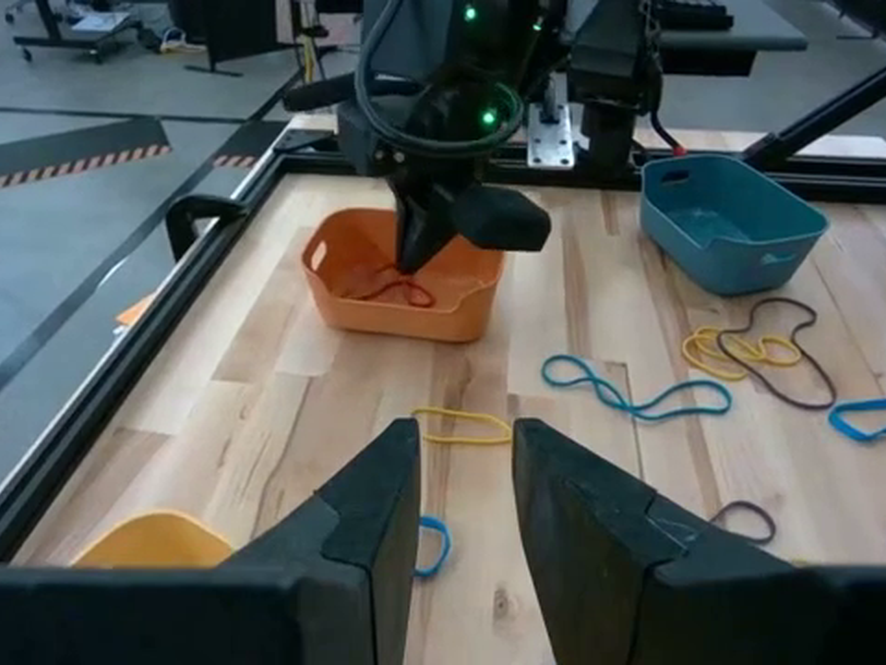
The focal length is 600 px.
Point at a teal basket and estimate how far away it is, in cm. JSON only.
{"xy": [726, 255], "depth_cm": 47.8}
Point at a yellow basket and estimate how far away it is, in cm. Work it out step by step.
Pixel: (155, 542)
Edge pixels: (98, 540), (224, 540)
Size in the image = 224 - 98 = 126 px
Actual size: about 6.0 cm
Depth = focal length * actual size / size in the image = 600 * 6.0 / 126 = 28.6 cm
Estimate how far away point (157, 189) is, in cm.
255.0
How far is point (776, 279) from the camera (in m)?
0.496
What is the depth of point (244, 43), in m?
3.391
